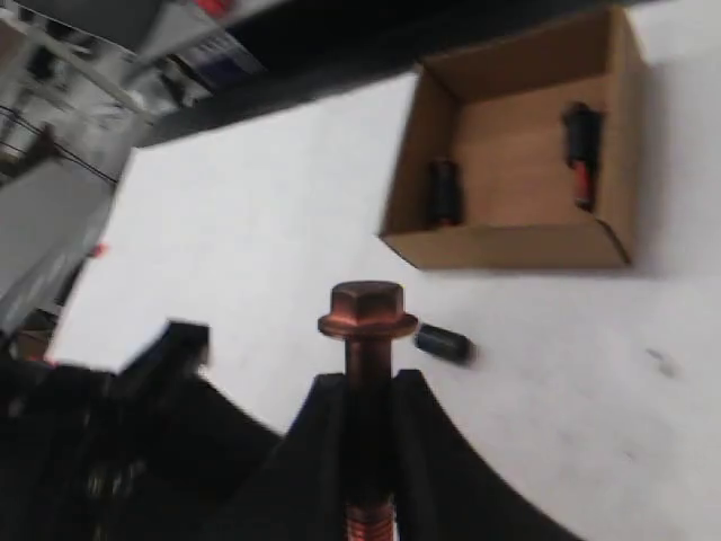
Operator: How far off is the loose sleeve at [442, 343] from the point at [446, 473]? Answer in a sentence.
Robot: The direct distance between the point at [446, 473] and the loose sleeve at [442, 343] works out to 0.271 metres.
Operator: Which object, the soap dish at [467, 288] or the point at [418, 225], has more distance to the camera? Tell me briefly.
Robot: This photo doesn't show any soap dish.
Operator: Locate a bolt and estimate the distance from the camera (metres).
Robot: [366, 327], 0.100 metres
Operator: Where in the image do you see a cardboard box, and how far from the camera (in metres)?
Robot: [507, 246], 0.329 metres
